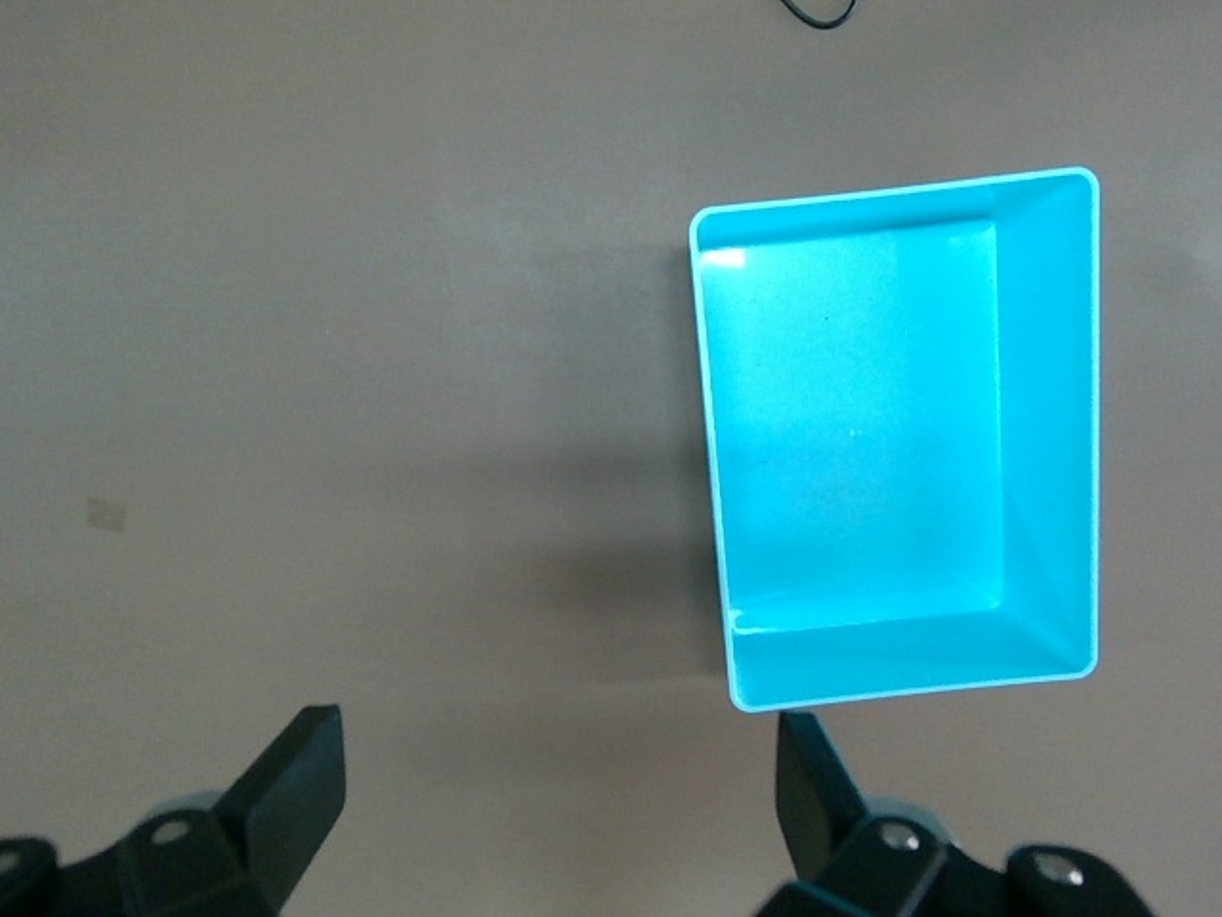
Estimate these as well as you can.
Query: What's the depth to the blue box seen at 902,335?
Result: Approximately 55 centimeters.
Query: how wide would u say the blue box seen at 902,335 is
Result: Approximately 25 centimeters.
